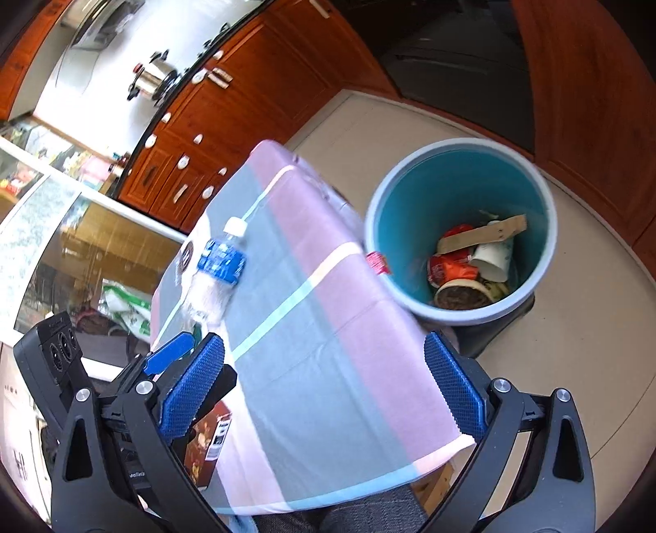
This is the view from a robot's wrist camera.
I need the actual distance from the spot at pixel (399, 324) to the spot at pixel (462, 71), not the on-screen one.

Approx. 652 mm.

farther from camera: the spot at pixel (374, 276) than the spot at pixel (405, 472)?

Yes.

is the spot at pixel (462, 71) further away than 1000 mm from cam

No.

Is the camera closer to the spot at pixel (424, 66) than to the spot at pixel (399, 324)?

No.

